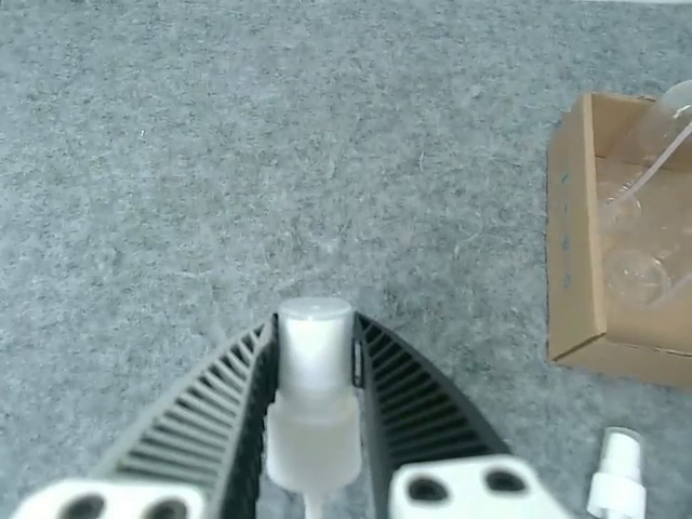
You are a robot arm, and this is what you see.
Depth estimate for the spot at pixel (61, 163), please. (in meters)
0.291
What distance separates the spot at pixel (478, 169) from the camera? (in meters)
0.293
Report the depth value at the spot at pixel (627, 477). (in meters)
0.224
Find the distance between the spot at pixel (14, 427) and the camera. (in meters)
0.231
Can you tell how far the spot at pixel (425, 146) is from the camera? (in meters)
0.299
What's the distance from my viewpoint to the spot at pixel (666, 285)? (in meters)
0.269
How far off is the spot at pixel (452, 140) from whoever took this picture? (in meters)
0.302
